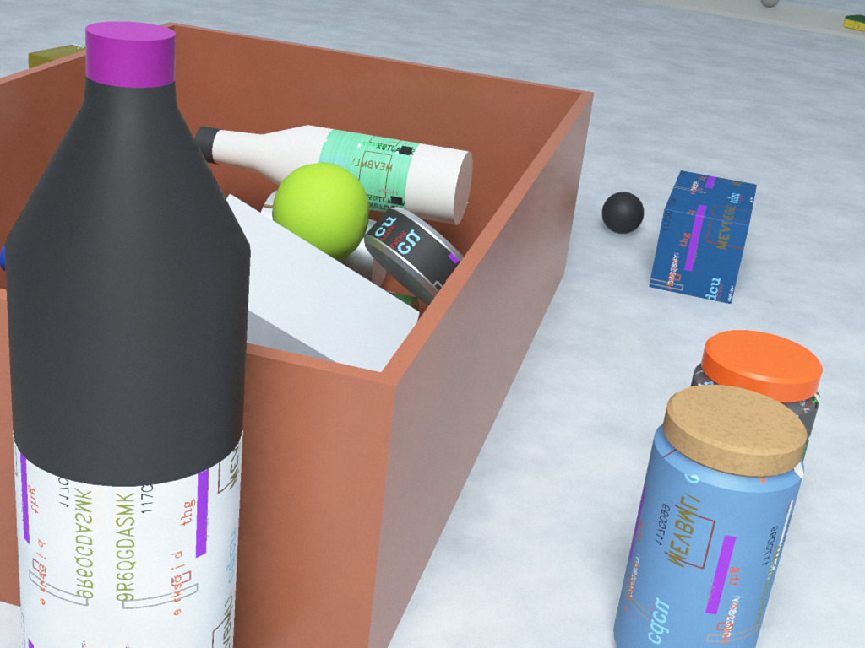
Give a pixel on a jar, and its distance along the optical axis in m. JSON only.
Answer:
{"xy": [710, 521], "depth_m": 0.549}

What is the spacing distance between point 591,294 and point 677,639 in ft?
1.682

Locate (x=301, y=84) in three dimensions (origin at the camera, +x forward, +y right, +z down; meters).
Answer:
(1.085, -0.119, -0.219)

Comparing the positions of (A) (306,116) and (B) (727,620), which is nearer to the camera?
(B) (727,620)

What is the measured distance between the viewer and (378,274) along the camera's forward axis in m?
0.971

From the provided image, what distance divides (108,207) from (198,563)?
0.484 feet

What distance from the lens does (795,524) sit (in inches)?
29.45

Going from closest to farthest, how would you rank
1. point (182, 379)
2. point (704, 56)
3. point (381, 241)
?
point (182, 379), point (381, 241), point (704, 56)

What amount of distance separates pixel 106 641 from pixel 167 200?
17.8cm

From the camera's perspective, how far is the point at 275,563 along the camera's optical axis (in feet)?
1.792

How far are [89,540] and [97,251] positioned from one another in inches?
4.49

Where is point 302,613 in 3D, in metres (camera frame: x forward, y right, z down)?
(0.554, -0.060, 0.135)

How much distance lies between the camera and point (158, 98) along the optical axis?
406 millimetres

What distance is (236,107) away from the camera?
1110 mm

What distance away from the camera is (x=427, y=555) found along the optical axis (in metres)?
0.665

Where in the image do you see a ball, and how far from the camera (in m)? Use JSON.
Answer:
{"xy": [622, 213], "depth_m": 1.189}

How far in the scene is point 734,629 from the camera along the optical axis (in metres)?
0.575

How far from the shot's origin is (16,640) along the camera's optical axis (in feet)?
1.893

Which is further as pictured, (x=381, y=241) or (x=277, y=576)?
(x=381, y=241)
